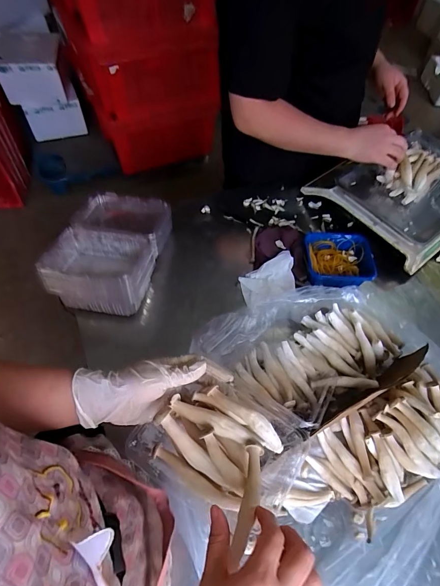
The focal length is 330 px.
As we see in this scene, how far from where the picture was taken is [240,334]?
0.570 m

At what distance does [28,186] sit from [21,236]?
0.895 feet

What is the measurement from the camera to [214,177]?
5.316ft

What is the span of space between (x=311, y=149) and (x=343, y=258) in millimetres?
232

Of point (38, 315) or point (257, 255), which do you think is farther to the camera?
point (38, 315)

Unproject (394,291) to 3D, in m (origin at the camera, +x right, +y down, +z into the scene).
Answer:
(0.386, -0.002, 0.715)

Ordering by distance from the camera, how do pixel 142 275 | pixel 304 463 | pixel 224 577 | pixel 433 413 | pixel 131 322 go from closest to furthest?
pixel 224 577 < pixel 433 413 < pixel 304 463 < pixel 142 275 < pixel 131 322

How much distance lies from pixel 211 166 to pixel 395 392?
59.62 inches

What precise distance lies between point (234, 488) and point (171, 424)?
99mm

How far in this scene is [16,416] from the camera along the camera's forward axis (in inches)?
13.28

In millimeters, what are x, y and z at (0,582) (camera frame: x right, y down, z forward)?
(-118, 156, 176)

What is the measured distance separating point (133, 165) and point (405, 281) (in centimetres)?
154.4

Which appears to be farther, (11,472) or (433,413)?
(433,413)

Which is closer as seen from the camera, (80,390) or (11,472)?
(11,472)

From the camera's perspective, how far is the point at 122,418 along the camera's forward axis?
0.367m

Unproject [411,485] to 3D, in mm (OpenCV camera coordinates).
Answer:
(297, 300, 490)

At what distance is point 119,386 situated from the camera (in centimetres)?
35.4

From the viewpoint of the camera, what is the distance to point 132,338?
68.7 cm

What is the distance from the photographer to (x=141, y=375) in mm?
363

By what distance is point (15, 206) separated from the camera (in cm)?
166.2

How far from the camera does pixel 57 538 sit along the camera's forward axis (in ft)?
0.773

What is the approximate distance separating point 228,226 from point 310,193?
0.715 ft

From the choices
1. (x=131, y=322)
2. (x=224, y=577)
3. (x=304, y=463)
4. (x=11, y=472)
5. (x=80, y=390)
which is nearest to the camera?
(x=11, y=472)
